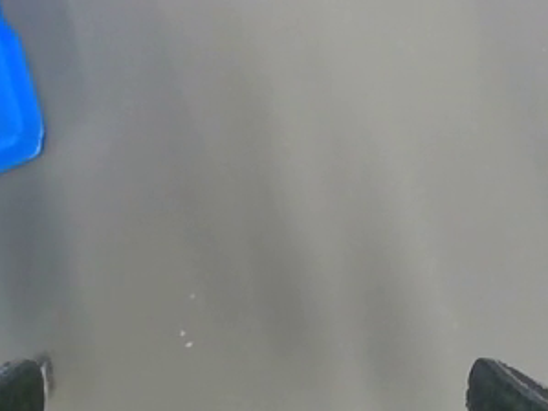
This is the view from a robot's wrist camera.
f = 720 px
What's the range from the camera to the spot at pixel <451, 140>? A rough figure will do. about 0.27 m
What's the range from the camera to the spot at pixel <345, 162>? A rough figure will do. about 0.28 m
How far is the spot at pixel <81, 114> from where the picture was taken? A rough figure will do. about 0.31 m
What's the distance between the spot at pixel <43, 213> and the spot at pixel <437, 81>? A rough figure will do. about 0.17 m
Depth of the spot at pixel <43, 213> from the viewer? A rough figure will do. about 0.30 m
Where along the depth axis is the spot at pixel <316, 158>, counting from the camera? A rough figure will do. about 0.28 m
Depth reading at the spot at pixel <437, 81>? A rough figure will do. about 0.28 m
